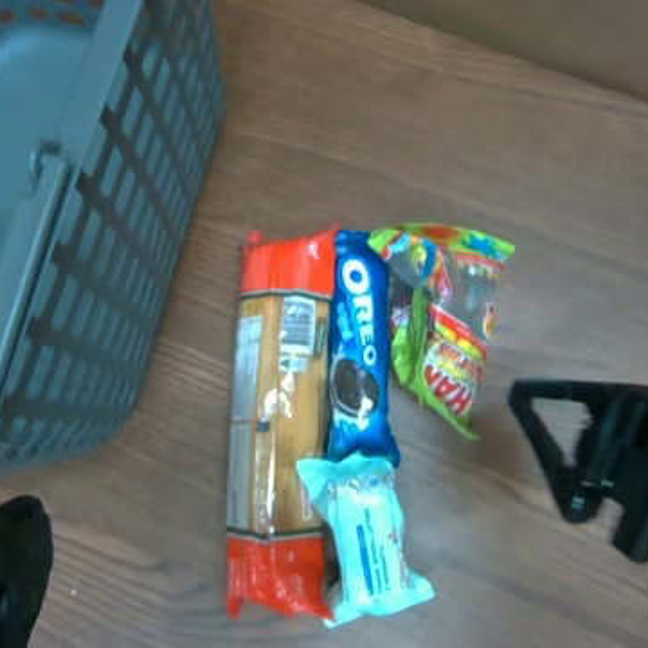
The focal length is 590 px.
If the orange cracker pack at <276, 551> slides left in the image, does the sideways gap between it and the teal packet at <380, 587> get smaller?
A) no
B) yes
A) no
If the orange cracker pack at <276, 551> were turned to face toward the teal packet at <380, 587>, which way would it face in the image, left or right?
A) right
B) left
A) right
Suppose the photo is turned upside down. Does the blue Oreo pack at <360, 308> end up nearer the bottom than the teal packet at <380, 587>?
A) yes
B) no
A) yes
